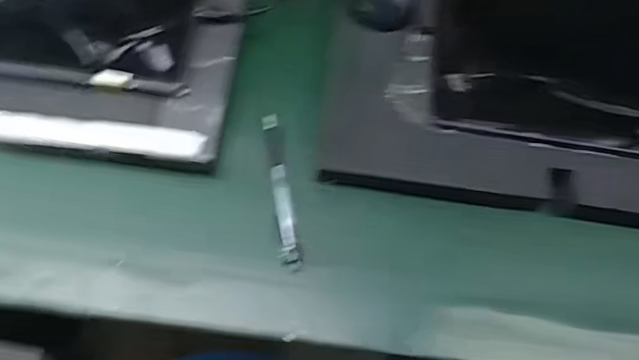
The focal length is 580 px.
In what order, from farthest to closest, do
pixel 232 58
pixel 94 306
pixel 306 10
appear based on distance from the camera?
pixel 306 10, pixel 232 58, pixel 94 306

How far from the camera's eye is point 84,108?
456mm

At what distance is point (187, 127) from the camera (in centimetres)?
45.8

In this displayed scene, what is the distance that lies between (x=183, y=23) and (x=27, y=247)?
0.738 ft

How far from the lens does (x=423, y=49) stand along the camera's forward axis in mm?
510

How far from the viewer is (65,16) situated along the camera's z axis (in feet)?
1.56

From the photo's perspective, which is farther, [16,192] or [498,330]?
[498,330]

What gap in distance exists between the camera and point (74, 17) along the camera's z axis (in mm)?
479

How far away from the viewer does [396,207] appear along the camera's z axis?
613 millimetres

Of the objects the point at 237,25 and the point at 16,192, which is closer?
the point at 16,192

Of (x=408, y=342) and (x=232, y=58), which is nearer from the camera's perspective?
(x=232, y=58)

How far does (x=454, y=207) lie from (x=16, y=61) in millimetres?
410

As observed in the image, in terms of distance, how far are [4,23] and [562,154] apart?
463 mm

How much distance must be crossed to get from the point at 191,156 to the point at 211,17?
0.13 meters

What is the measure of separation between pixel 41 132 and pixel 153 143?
0.305 ft

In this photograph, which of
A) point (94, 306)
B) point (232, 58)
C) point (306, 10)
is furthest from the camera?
point (306, 10)

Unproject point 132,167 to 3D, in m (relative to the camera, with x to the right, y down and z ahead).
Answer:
(-0.155, -0.010, 0.462)

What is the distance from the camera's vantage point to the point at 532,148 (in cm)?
48.7

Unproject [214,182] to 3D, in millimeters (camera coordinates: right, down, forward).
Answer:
(-89, 2, 471)

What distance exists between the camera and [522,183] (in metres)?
0.50

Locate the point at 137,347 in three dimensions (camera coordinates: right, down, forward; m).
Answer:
(-0.184, 0.169, 0.563)

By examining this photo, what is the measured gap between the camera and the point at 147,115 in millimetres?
459

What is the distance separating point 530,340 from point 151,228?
0.32 metres
